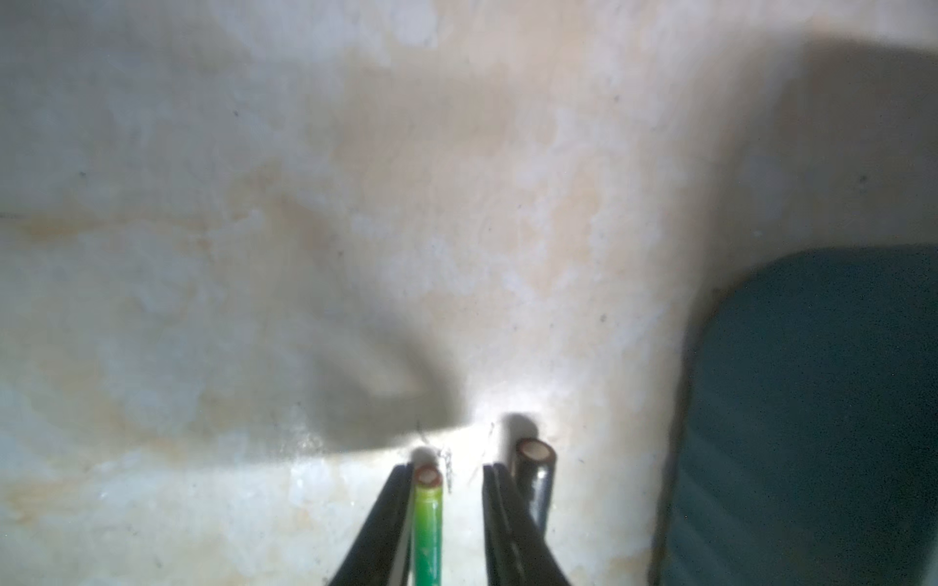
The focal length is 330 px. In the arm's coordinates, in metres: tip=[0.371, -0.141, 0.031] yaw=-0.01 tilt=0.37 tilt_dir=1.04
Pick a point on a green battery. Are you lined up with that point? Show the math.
Green battery: at (429, 517)
Going straight down, the gripper lands at: (448, 447)
Offset right in the image ~ -0.007 m
Offset up in the image ~ -0.016 m
Image right, in the arm's axes = (cos(yaw), sin(yaw)) = (cos(-0.01), sin(-0.01)) = (1.000, -0.010)
Image up, in the arm's axes = (-sin(yaw), cos(yaw)) = (0.010, 1.000)
Move = offset right * image right + offset up * image up = -0.007 * (1.000, -0.010) + (-0.016) * (0.010, 1.000) = (-0.007, -0.016) m
Target = tip + move = (0.371, -0.141) + (-0.007, -0.016) = (0.364, -0.157) m
Distance to move = sqrt((-0.007)**2 + (-0.016)**2) = 0.017 m
Lined up (within 0.02 m)? 0.017 < 0.02, so yes
